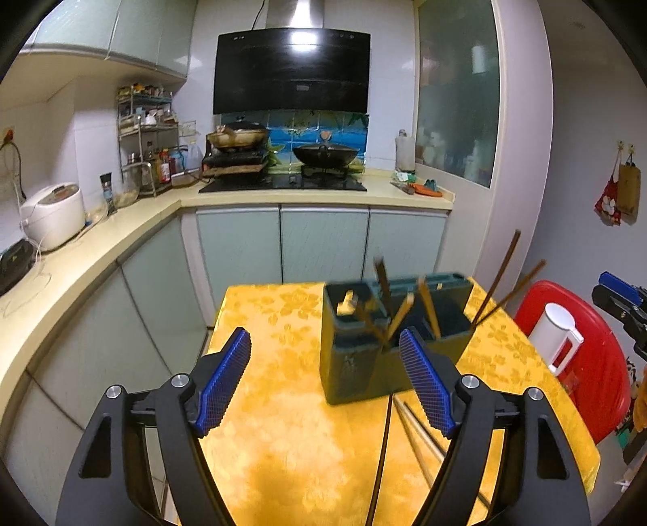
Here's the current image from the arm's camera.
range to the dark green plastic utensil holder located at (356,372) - 280 mm
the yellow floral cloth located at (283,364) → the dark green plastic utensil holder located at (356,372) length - 148 mm
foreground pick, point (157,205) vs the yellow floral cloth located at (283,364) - the yellow floral cloth located at (283,364)
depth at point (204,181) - 1193 mm
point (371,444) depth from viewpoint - 262 mm
